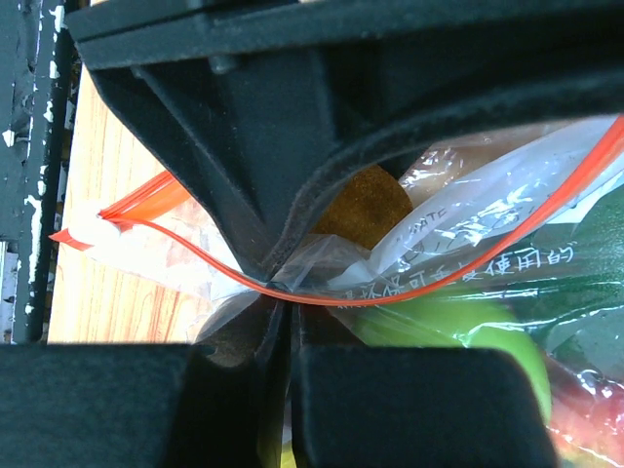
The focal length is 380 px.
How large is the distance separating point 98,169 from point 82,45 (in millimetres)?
125

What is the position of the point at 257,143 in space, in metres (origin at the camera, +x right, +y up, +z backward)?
(-0.011, 0.018, -0.078)

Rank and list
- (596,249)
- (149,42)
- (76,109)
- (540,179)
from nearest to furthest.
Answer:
(149,42) < (540,179) < (596,249) < (76,109)

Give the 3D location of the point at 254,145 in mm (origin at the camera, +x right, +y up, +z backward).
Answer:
(-11, 18, -79)

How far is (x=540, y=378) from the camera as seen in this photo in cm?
15.8

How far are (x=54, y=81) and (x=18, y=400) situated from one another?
0.653ft

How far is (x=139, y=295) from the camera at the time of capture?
0.660 feet

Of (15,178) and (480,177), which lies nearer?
(480,177)

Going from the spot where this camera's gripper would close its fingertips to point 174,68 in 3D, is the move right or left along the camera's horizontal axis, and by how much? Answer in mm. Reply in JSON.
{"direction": "left", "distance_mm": 19}

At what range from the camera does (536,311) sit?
16.0cm

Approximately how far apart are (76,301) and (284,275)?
0.470 ft

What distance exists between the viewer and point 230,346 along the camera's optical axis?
3.04 inches

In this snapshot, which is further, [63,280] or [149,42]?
[63,280]

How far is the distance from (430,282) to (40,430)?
118mm

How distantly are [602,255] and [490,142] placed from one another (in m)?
0.065

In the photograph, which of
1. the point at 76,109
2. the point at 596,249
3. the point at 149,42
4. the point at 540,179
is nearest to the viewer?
the point at 149,42

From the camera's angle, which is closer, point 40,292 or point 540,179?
point 540,179

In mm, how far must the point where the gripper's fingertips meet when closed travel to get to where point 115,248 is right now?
103

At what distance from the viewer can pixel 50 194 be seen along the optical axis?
0.638 ft

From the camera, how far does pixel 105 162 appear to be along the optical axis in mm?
186

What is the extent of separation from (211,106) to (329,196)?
3.1cm

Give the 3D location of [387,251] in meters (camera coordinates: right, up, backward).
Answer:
(0.026, -0.007, -0.127)

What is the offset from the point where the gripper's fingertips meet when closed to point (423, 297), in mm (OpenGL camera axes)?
(53, -7, -5)

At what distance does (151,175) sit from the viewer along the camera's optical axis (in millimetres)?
185

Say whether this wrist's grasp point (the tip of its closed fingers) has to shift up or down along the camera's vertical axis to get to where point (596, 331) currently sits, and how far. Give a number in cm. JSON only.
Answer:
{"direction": "down", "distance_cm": 2.3}

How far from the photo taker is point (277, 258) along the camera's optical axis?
10.6cm

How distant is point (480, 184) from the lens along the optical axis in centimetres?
11.9
